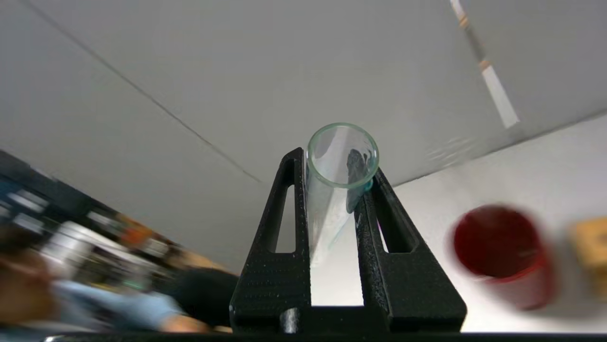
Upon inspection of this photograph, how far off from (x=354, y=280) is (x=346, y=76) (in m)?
0.305

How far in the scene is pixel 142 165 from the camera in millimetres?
618

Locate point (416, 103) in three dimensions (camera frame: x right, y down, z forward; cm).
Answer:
(15.6, -8.8, 40.9)

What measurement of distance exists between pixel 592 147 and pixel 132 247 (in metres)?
2.189

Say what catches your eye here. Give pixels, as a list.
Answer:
- tube (337, 176)

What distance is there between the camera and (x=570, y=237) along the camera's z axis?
0.323m

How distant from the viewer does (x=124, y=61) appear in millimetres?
439

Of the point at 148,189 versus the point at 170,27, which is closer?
the point at 170,27

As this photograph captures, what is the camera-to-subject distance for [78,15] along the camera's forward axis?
400 mm

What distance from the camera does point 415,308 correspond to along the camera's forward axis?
0.066 m

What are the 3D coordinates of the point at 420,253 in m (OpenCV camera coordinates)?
(0.031, 0.022, 0.079)

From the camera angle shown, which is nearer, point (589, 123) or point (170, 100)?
point (589, 123)

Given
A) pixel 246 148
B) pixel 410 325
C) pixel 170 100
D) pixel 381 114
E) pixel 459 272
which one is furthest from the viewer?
pixel 246 148

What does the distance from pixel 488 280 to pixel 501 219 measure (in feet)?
0.226

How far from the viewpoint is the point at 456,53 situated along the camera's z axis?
0.352 meters

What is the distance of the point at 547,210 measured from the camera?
1.157 feet

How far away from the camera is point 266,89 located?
43.6 centimetres

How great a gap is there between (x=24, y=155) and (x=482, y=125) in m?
0.888
